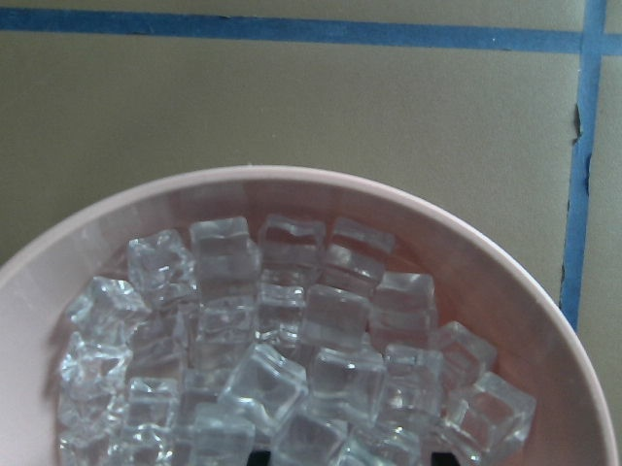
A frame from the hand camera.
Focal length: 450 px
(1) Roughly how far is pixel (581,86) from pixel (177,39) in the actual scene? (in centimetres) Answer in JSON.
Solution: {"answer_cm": 19.1}
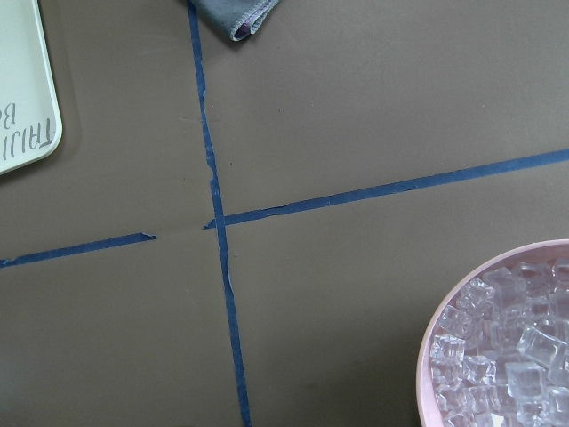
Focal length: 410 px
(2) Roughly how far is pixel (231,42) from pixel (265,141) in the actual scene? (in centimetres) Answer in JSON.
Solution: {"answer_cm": 11.8}
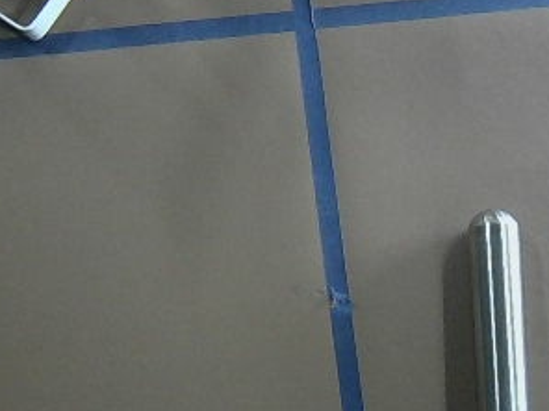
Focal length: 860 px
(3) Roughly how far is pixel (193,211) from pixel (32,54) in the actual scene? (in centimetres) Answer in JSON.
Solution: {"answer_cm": 10.4}
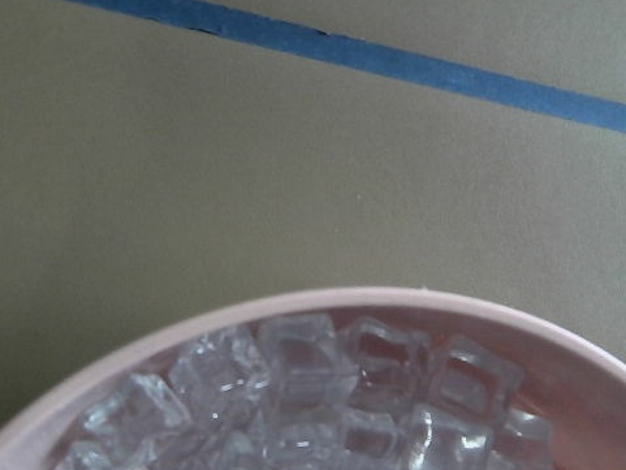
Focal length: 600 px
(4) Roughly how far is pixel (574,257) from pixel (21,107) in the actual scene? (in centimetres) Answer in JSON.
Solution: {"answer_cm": 20.2}
